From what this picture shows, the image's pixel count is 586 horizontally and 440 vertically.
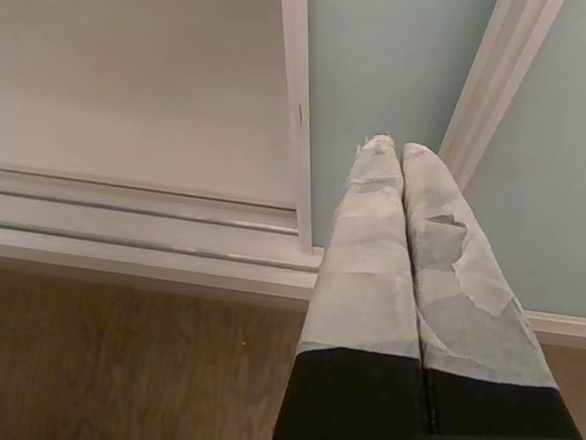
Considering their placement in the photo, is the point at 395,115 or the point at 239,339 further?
the point at 239,339

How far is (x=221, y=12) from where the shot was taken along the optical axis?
78.6cm

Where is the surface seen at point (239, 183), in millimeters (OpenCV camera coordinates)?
(-63, -45, 701)

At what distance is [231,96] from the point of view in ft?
2.423

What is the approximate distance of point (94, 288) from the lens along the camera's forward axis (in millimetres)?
729

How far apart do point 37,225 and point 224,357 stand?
267 millimetres

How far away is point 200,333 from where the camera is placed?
2.308ft

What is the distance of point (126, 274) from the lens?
0.696 metres

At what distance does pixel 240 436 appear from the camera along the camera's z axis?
66.1cm

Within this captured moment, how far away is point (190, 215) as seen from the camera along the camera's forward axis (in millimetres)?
692

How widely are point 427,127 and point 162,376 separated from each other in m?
0.460

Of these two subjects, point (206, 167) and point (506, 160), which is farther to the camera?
point (206, 167)

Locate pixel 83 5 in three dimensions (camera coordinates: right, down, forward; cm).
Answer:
(-28.6, -29.4, 79.6)

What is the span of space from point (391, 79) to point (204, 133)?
42.1 centimetres

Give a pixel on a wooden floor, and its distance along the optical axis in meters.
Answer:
(37, 368), 0.698 meters

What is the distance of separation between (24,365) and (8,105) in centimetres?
31.8

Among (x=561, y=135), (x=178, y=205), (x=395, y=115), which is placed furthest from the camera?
(x=178, y=205)

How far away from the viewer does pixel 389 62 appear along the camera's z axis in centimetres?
32.4
